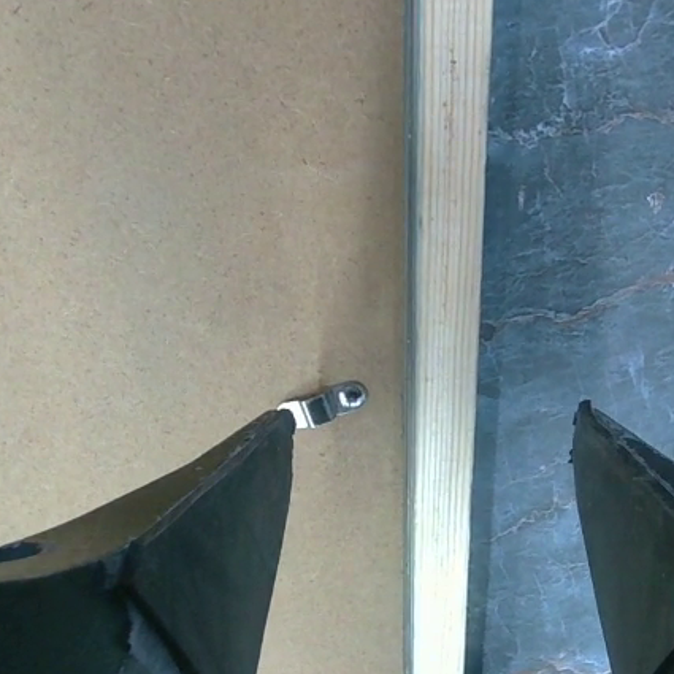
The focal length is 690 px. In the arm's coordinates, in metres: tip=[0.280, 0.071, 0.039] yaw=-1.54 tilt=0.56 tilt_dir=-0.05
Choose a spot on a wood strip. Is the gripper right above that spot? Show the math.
Wood strip: at (449, 15)
Spot straight below the gripper: (428, 388)
Error right in the picture ≈ 0.005 m
Error up in the picture ≈ 0.083 m
Picture right, in the arm's axes = (cos(yaw), sin(yaw)) = (cos(-1.54), sin(-1.54)) = (0.031, -1.000)
Picture up, in the arm's axes = (-sin(yaw), cos(yaw)) = (1.000, 0.031)
Move = error right × picture right + error up × picture up = 0.005 × (0.031, -1.000) + 0.083 × (1.000, 0.031) = (0.083, -0.002) m
New position = tip + move = (0.280, 0.071) + (0.083, -0.002) = (0.363, 0.069) m
Length of the move = √(0.083² + (-0.002)²) = 0.083 m
Lined up (within 0.02 m)? 0.083 ≥ 0.02, so no
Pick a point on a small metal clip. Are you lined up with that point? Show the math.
Small metal clip: at (317, 408)
Spot straight below the gripper: (428, 388)
Error right in the picture ≈ -0.027 m
Error up in the picture ≈ -0.004 m
Picture right, in the arm's axes = (cos(yaw), sin(yaw)) = (cos(-1.54), sin(-1.54)) = (0.031, -1.000)
Picture up, in the arm's axes = (-sin(yaw), cos(yaw)) = (1.000, 0.031)
Move = error right × picture right + error up × picture up = -0.027 × (0.031, -1.000) + (-0.004) × (1.000, 0.031) = (-0.005, 0.027) m
New position = tip + move = (0.280, 0.071) + (-0.005, 0.027) = (0.275, 0.098) m
Length of the move = √((-0.005)² + 0.027²) = 0.027 m
Lined up (within 0.02 m)? 0.027 ≥ 0.02, so no
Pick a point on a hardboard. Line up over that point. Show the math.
Hardboard: at (89, 225)
Spot straight below the gripper: (428, 388)
Error right in the picture ≈ -0.077 m
Error up in the picture ≈ 0.040 m
Picture right, in the arm's axes = (cos(yaw), sin(yaw)) = (cos(-1.54), sin(-1.54)) = (0.031, -1.000)
Picture up, in the arm's axes = (-sin(yaw), cos(yaw)) = (1.000, 0.031)
Move = error right × picture right + error up × picture up = -0.077 × (0.031, -1.000) + 0.040 × (1.000, 0.031) = (0.038, 0.078) m
New position = tip + move = (0.280, 0.071) + (0.038, 0.078) = (0.318, 0.149) m
Length of the move = √(0.038² + 0.078²) = 0.087 m
Lined up before the move (within 0.02 m)? 0.087 ≥ 0.02, so no
